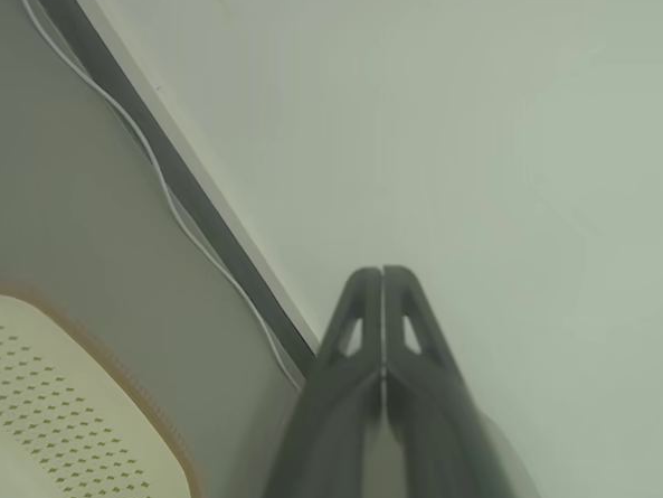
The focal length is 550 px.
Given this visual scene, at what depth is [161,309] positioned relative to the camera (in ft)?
2.441

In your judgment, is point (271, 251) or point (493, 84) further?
point (271, 251)

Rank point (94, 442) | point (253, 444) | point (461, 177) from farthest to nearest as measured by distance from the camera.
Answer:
point (253, 444) → point (461, 177) → point (94, 442)

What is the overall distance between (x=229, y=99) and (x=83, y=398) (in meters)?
0.414

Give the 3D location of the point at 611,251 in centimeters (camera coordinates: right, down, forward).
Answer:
(38.3, 0.3, 70.7)

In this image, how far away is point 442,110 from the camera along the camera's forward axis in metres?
0.659

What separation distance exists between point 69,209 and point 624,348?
78.7cm

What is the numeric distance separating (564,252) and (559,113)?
0.669 ft

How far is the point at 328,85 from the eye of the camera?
0.681 metres

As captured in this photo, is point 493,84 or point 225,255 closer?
point 493,84

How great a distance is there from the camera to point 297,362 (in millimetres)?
977

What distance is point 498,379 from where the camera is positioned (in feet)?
2.956

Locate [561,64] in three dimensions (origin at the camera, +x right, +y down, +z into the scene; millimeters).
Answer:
(262, -210, 589)

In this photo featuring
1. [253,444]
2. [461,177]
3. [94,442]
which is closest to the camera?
[94,442]

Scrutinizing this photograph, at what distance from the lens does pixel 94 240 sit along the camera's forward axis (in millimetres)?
683

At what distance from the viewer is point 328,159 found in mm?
742

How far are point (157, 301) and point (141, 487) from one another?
0.276 metres

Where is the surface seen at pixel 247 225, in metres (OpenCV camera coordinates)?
(-0.122, -0.036, 0.844)

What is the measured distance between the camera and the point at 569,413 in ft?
2.961

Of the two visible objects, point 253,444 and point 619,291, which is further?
point 253,444

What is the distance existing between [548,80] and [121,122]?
0.557 meters

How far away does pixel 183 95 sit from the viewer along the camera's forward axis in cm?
74.4

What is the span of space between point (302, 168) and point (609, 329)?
512mm
